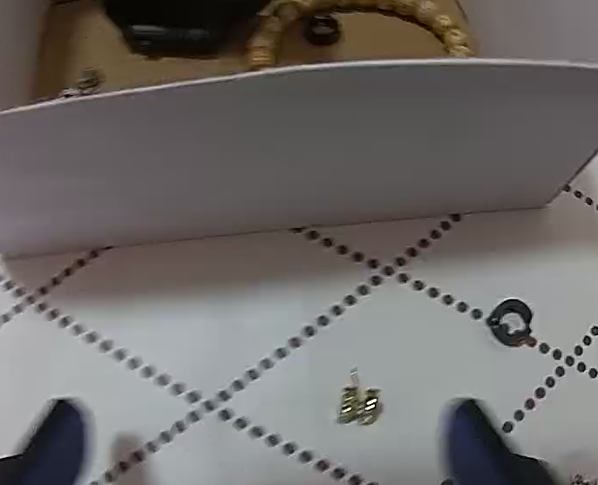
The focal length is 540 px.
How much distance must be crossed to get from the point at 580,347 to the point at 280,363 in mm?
92

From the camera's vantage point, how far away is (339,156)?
4.77 inches

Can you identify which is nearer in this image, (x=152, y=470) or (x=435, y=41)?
(x=152, y=470)

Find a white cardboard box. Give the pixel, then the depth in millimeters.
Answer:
(260, 154), 115 millimeters

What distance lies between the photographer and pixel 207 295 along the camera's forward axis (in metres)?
0.148

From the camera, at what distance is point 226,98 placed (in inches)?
3.73

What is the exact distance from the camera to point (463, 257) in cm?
15.6

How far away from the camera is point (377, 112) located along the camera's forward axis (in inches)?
4.19

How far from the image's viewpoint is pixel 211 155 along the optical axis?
0.371ft

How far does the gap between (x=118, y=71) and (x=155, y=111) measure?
0.098 meters

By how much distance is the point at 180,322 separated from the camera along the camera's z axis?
0.145 meters

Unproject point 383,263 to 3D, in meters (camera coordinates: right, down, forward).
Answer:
(0.024, 0.006, 0.154)

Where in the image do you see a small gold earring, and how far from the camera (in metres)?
(354, 404), 0.138 metres

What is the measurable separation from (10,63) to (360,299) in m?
0.137

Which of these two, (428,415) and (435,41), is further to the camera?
(435,41)

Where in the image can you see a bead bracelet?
(373, 15)

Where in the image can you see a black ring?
[512,321]

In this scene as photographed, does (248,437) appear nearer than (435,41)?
Yes

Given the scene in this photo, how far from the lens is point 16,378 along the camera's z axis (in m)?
0.135

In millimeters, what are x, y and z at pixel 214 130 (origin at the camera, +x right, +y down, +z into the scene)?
(-17, -22, 104)
